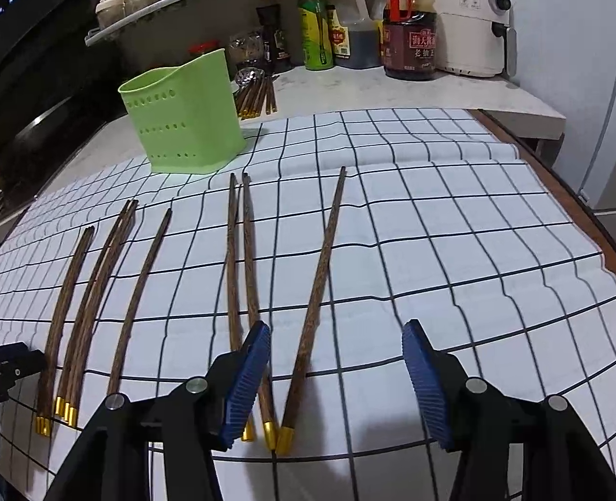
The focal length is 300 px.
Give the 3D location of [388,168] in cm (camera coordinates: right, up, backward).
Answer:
(8.0, 8.4, -28.2)

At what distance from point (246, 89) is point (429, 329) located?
58.9cm

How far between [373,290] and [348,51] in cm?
64.5

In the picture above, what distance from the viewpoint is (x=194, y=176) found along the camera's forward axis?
339mm

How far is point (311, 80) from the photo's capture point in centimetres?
57.7

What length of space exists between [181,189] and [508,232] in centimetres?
33.7

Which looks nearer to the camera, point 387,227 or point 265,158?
point 387,227

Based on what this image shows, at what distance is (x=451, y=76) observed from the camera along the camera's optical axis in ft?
1.753

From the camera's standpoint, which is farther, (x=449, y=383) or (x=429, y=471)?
(x=429, y=471)

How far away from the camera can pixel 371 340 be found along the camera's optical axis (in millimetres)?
163

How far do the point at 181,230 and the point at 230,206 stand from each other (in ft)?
0.177

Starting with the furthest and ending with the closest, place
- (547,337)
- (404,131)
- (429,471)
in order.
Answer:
(404,131), (547,337), (429,471)

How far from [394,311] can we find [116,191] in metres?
0.403

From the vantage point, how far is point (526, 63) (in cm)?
44.3

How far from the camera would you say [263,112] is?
45.9 centimetres

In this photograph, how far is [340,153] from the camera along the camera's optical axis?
30.4 cm

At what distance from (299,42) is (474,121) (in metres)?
0.527

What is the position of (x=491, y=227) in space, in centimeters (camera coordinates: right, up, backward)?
(15.0, 2.0, -20.9)

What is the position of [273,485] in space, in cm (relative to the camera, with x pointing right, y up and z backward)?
(-2.1, -12.0, -11.5)

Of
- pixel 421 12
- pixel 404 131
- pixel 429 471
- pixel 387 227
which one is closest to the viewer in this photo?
pixel 429 471

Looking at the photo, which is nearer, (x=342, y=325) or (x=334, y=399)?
(x=334, y=399)

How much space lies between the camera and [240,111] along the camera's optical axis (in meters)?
0.466

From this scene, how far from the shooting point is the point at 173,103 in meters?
0.274
